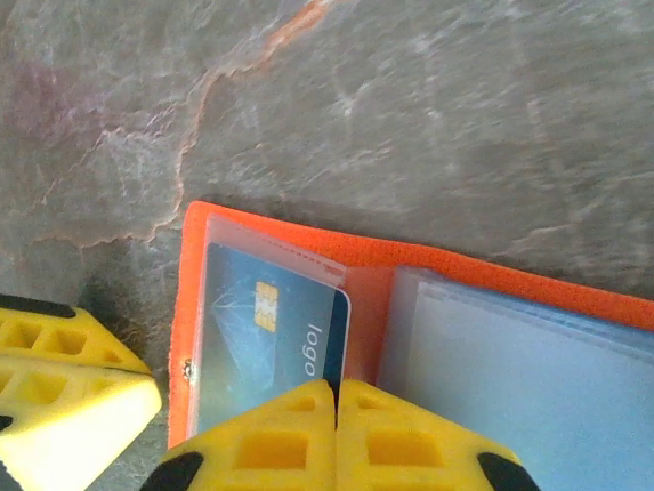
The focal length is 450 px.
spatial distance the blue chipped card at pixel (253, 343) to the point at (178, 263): 4.3 cm
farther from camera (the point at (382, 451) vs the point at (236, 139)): the point at (236, 139)
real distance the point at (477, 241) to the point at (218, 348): 7.6 cm
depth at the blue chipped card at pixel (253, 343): 11.4 cm
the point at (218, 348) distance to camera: 12.5 cm
